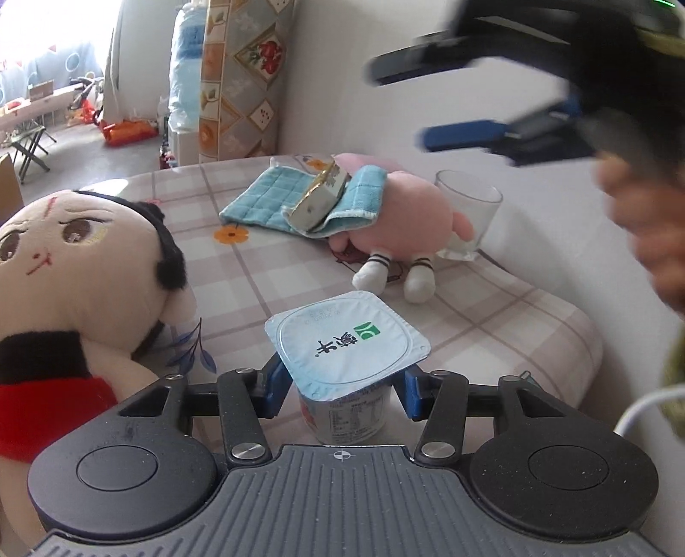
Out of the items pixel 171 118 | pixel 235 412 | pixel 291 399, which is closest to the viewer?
pixel 235 412

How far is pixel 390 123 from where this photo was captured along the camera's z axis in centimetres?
45.1

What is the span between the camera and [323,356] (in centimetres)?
11.6

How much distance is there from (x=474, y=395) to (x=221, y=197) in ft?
1.16

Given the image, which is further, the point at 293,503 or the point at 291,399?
the point at 291,399

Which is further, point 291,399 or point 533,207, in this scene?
point 533,207

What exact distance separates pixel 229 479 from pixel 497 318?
0.26 m

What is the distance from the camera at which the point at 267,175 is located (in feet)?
1.30

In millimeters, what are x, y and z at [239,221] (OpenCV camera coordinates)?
(-110, -64, 324)

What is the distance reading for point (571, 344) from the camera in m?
0.22

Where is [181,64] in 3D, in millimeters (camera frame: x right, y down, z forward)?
(-471, -632, 684)

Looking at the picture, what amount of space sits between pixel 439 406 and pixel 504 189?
1.063 ft

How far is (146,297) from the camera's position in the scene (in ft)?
0.46

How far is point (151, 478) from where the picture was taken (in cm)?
4.6

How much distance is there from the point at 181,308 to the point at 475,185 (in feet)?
1.03

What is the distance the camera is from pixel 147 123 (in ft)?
5.68

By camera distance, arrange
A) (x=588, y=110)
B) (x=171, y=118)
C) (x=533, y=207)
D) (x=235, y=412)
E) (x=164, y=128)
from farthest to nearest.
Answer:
(x=164, y=128)
(x=171, y=118)
(x=533, y=207)
(x=588, y=110)
(x=235, y=412)

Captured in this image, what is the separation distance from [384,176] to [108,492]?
27.2cm

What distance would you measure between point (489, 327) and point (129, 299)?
0.25m

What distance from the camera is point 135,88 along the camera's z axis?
161.3 cm

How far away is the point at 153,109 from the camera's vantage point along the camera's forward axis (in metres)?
1.77

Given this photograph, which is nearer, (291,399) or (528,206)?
(291,399)

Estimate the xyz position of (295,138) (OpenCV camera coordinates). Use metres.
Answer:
(-0.115, -0.339, 0.702)
